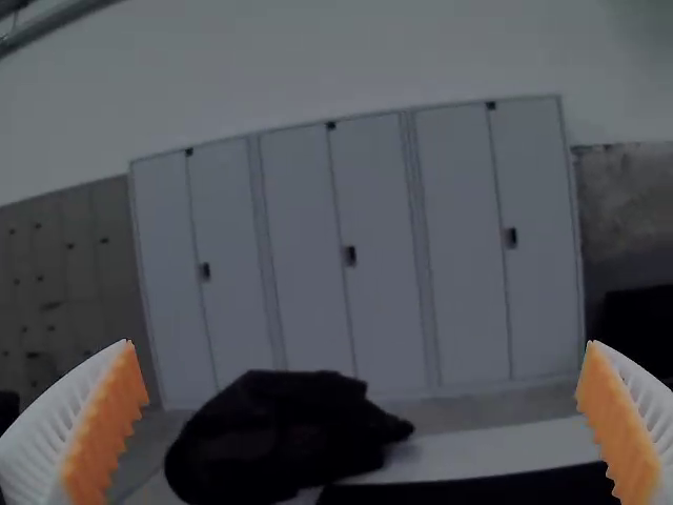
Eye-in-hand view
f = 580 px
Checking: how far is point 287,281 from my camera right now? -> It's 373 centimeters away.
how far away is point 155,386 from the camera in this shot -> It's about 402 centimeters away.
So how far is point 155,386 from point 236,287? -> It's about 108 centimeters.
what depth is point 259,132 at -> I'd say 366 centimeters.
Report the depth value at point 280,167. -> The depth is 366 centimeters.
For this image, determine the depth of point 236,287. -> Around 380 centimeters.
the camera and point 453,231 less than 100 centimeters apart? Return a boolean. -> false
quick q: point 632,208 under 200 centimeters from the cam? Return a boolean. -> false
